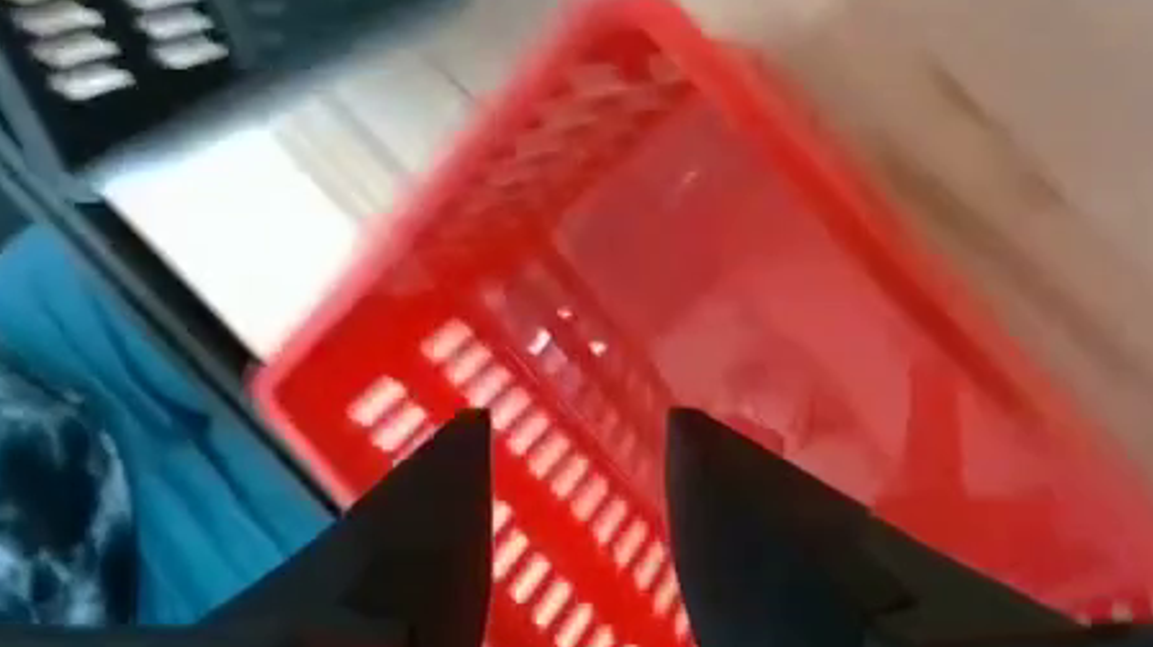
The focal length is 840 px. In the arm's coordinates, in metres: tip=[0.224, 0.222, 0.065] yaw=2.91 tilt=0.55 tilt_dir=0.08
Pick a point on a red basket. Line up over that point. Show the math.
Red basket: pixel (645, 255)
Spot straight below the gripper: (749, 254)
Error right in the picture ~ -0.020 m
Error up in the picture ~ -0.004 m
Picture right, in the arm's axes = (cos(yaw), sin(yaw)) = (cos(2.91), sin(2.91)) = (-0.973, 0.230)
Picture up, in the arm's axes = (-sin(yaw), cos(yaw)) = (-0.230, -0.973)
Move = error right * picture right + error up * picture up = -0.020 * (-0.973, 0.230) + (-0.004) * (-0.230, -0.973) = (0.020, -0.001) m
Goal = tip + move = (0.224, 0.222) + (0.020, -0.001) = (0.244, 0.221) m
Length of the move = sqrt(0.020**2 + (-0.001)**2) = 0.02002 m
Already lined up (within 0.02 m)? 0.02002 >= 0.02, so no
